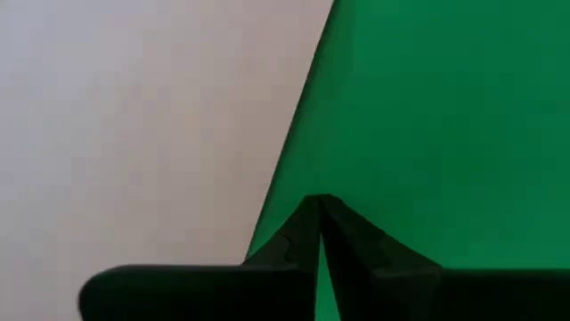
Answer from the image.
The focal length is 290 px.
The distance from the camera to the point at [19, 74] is 113mm.
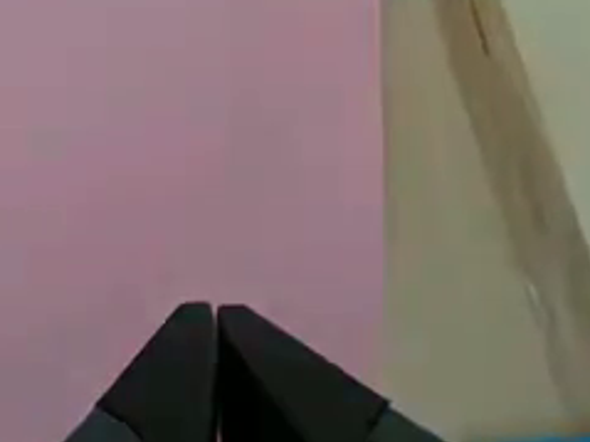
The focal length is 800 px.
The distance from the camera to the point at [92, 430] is 67mm.
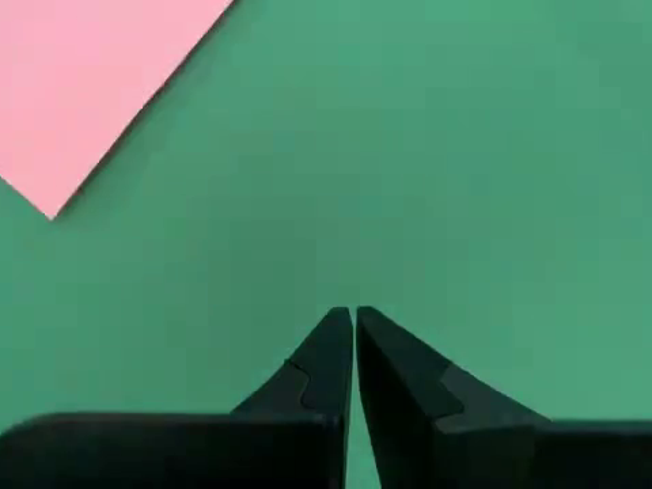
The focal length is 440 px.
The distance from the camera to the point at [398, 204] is 137mm.
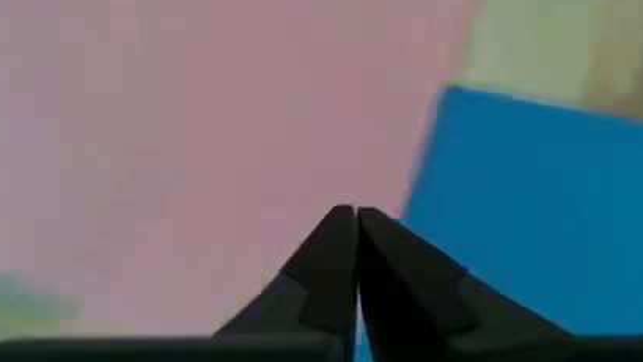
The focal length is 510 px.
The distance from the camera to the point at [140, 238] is 169mm.
